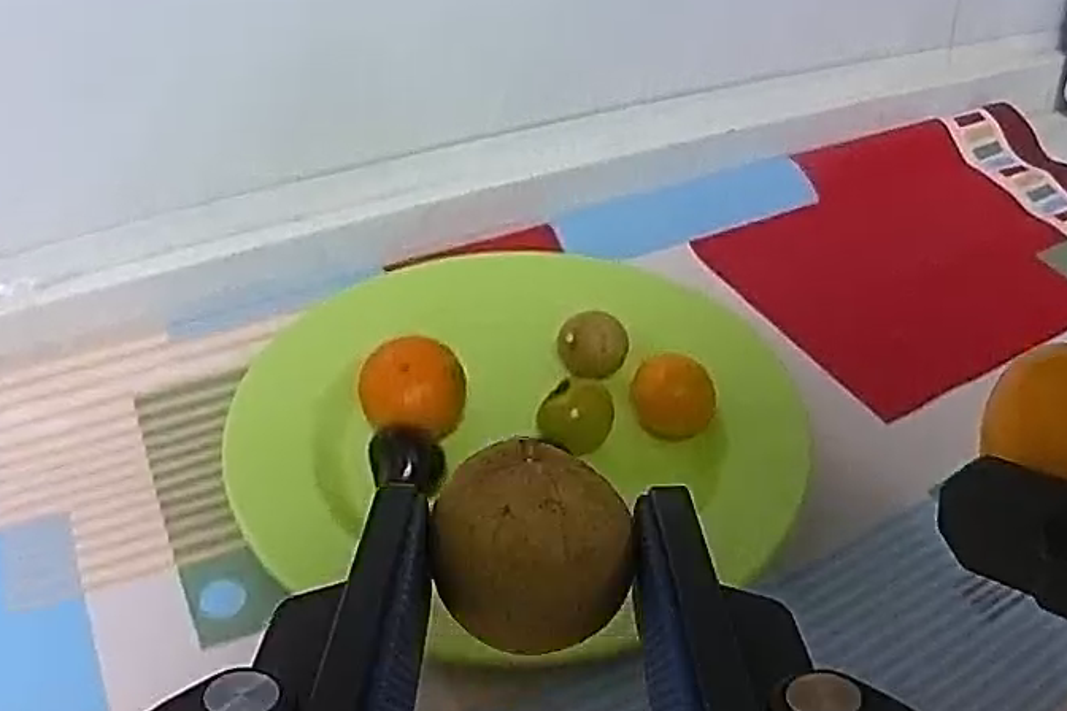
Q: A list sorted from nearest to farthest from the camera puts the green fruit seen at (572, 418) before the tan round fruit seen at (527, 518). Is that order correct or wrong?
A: Wrong
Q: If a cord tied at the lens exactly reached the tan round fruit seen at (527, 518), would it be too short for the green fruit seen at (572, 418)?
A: Yes
